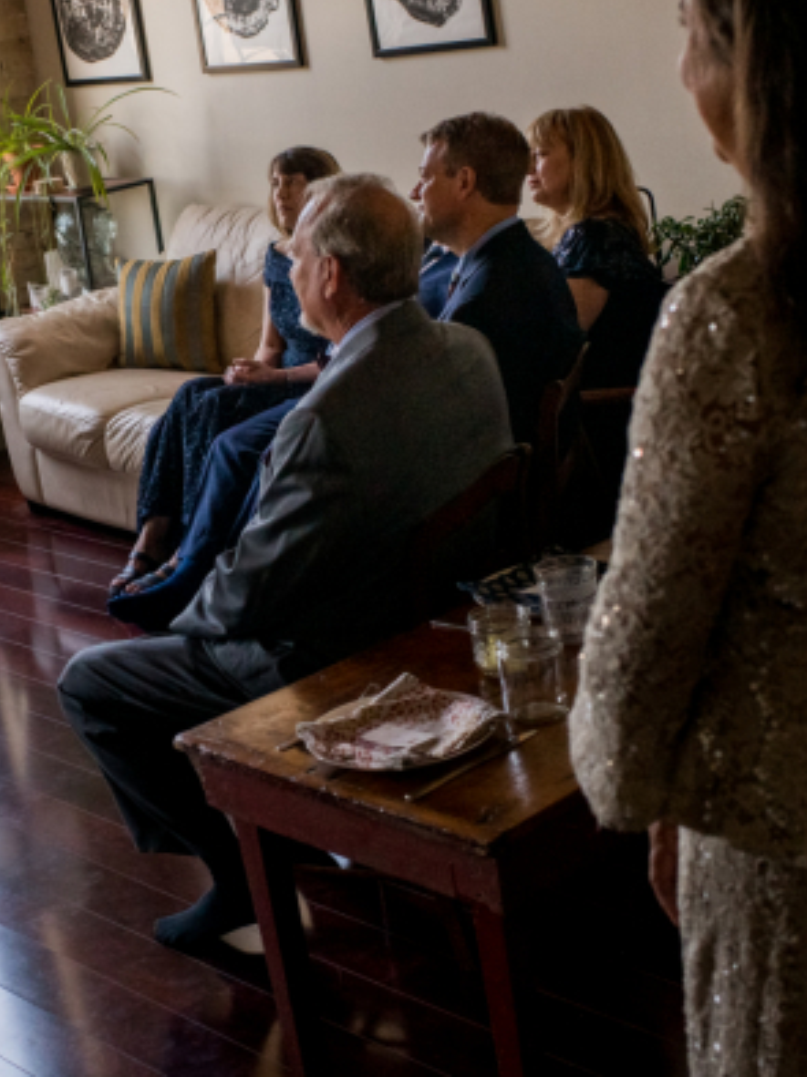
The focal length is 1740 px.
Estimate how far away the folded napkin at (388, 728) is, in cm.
231.9
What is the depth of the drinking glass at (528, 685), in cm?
232.6
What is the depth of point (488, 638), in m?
2.42
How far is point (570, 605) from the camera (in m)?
2.40
